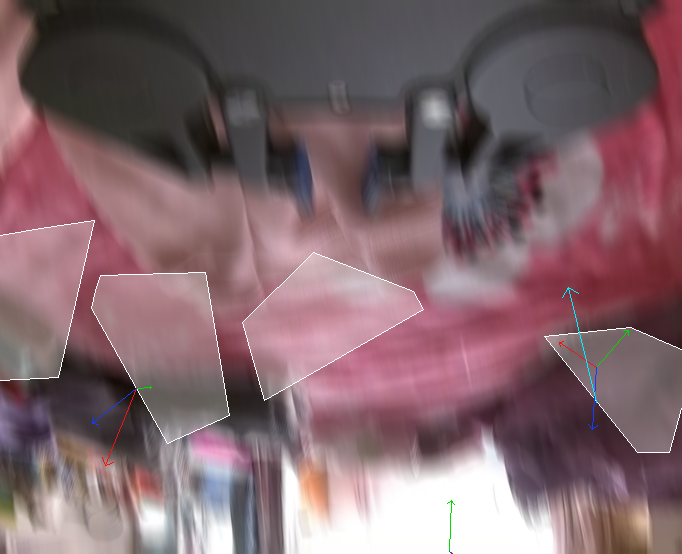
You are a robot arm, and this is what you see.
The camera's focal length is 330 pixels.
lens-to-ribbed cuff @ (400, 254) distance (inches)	6.9
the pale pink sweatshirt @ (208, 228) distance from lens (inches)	6.7
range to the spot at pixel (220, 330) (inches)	11.1
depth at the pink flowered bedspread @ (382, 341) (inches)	12.3
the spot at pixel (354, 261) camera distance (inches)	8.3
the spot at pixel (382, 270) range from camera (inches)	7.1
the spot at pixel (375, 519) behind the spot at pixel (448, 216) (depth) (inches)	92.0
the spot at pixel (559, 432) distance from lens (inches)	16.6
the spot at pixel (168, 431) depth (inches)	14.7
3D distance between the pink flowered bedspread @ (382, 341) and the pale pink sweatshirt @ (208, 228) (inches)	8.0
